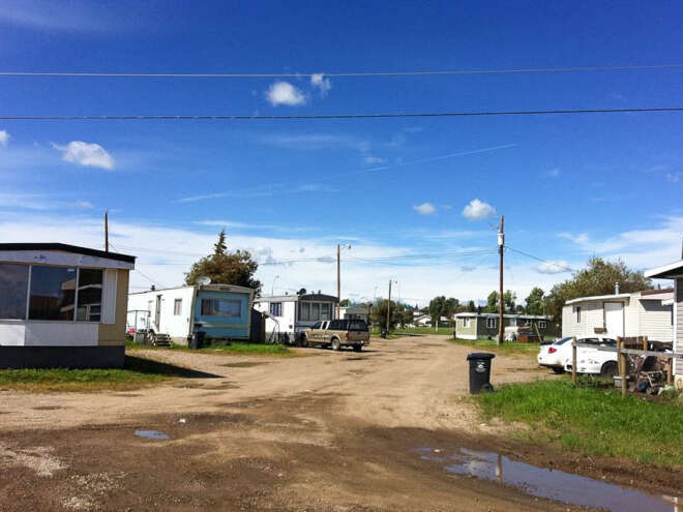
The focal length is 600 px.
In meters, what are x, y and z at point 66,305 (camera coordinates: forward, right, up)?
(17.06, -7.82, -1.42)

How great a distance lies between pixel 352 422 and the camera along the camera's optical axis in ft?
36.7

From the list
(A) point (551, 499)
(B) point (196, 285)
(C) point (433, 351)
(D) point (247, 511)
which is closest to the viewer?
(D) point (247, 511)

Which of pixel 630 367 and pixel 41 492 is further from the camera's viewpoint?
pixel 630 367

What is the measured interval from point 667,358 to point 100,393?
48.0 ft

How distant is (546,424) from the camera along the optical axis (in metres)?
11.0

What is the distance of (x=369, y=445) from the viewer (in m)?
9.27

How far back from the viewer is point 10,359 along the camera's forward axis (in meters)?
16.1

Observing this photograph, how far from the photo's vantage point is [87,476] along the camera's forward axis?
6.74m

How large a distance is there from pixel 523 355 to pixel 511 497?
29275mm

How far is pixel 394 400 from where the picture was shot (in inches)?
564

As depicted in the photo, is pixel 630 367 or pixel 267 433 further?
pixel 630 367

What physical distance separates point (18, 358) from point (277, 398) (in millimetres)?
7608

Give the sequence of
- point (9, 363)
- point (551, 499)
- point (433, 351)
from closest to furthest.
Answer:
point (551, 499) < point (9, 363) < point (433, 351)

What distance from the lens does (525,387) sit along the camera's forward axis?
14.4 meters

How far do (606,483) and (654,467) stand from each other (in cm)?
118

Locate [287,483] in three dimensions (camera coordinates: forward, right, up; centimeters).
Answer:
(680, -62, -259)

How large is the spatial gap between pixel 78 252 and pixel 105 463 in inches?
439

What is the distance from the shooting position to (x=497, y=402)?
43.1 feet

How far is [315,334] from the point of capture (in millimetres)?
34226

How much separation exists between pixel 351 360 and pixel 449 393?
11115mm

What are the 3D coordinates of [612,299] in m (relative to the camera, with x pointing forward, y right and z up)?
(30.43, 13.80, -2.22)

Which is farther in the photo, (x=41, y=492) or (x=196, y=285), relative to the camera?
(x=196, y=285)
